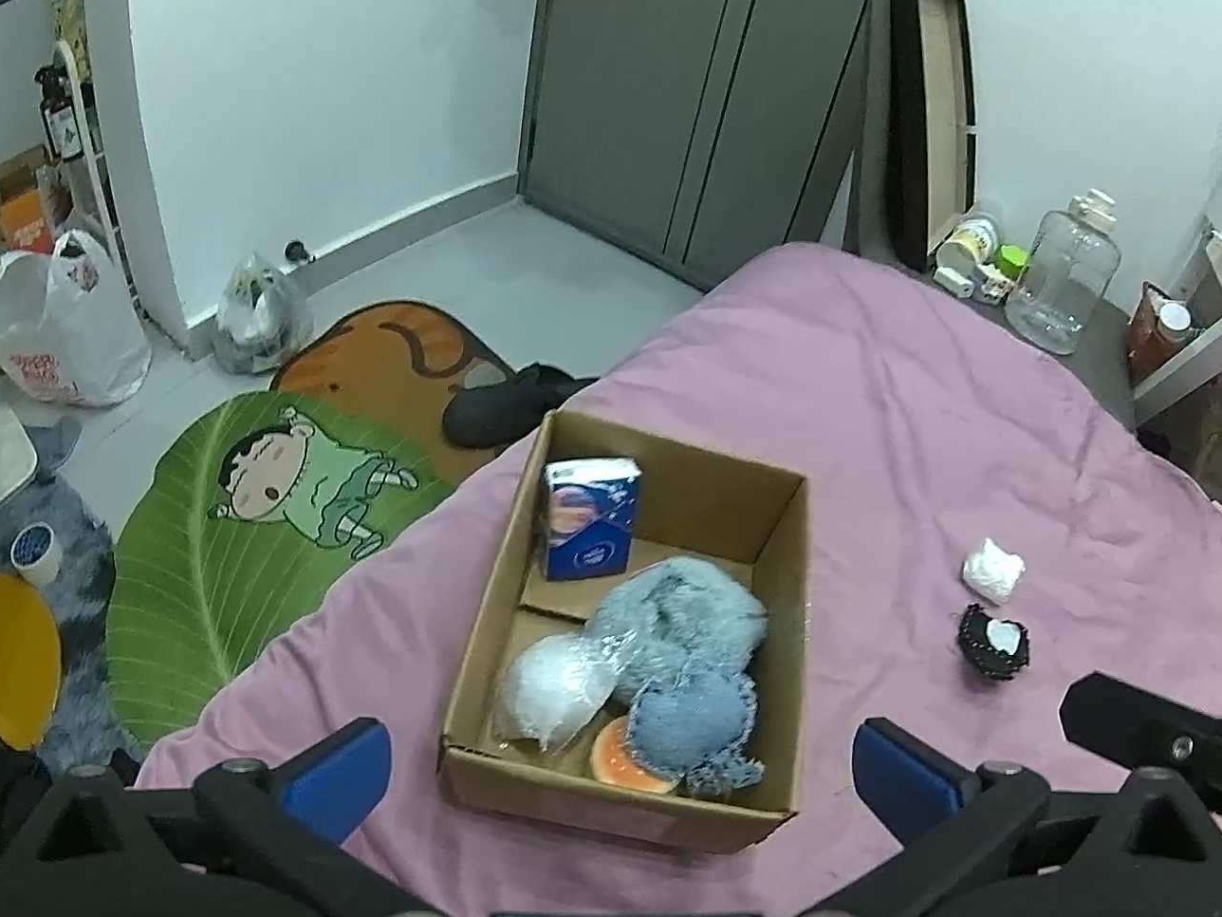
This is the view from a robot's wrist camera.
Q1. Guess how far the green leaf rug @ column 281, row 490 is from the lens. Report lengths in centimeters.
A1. About 97 cm

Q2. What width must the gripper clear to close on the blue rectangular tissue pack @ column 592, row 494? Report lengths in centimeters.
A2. About 5 cm

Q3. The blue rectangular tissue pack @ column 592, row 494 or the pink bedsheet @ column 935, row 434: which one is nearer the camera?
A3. The blue rectangular tissue pack

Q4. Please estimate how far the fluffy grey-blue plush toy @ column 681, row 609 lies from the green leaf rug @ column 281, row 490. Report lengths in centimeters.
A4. About 83 cm

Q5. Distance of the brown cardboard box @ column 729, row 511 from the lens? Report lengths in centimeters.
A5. About 42 cm

